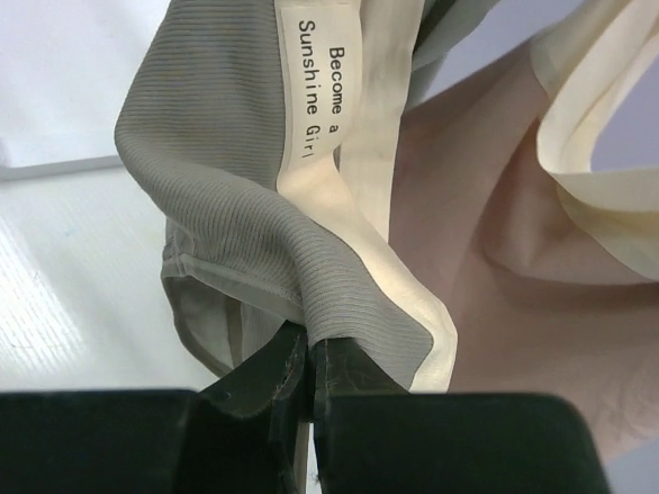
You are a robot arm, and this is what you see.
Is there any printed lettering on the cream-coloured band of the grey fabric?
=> Yes, there is.
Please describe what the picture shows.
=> A dark gripper is at a grey ribbed cloth item with a cream band, beside a brownish-pink cloth item with cream trim, above a pale surface.
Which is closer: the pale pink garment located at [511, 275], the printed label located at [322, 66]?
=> The printed label
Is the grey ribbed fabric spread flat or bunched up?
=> Bunched up and folded.
